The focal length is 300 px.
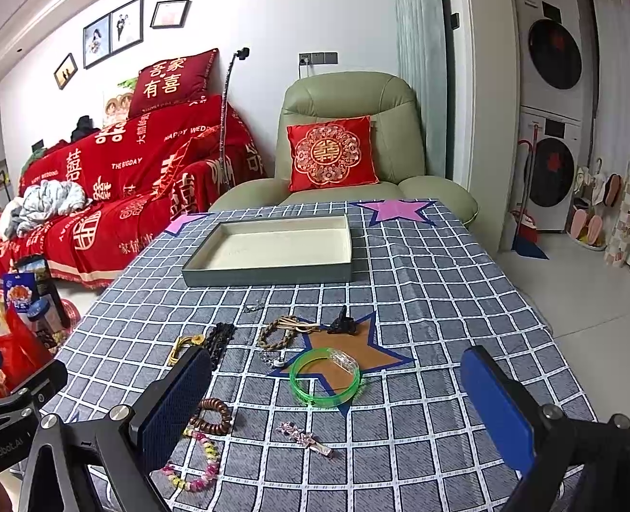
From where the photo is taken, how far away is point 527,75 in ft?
3.825

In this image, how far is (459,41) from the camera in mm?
1042

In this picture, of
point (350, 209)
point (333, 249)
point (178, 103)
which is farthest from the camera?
point (178, 103)

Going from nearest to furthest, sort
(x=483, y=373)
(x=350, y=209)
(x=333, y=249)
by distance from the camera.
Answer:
(x=483, y=373) → (x=333, y=249) → (x=350, y=209)

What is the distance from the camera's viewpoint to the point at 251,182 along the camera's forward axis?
1253 mm

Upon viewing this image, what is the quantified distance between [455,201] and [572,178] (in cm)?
150.2

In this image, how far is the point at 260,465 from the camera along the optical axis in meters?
0.218

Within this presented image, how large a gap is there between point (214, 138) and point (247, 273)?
3.845 feet

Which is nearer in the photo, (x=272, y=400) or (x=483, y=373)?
(x=483, y=373)

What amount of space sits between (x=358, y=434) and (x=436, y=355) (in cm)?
13.6

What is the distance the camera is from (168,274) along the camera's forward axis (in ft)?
1.755

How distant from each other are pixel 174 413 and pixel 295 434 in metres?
0.208

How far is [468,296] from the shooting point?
0.404 meters

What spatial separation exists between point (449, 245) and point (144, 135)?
1995mm

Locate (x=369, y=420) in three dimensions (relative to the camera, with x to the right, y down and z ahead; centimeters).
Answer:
(5.1, 16.1, 25.2)

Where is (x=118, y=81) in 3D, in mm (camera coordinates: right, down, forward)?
(-1578, -1380, 1650)

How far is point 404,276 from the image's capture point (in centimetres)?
46.1

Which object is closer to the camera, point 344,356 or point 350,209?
point 344,356

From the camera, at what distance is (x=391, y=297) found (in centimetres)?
42.1

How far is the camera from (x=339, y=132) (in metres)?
1.311

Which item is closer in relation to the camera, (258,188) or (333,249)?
(333,249)

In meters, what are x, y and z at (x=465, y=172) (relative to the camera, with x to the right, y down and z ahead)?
(0.746, -0.427, 1.301)

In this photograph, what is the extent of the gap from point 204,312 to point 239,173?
4.333 ft
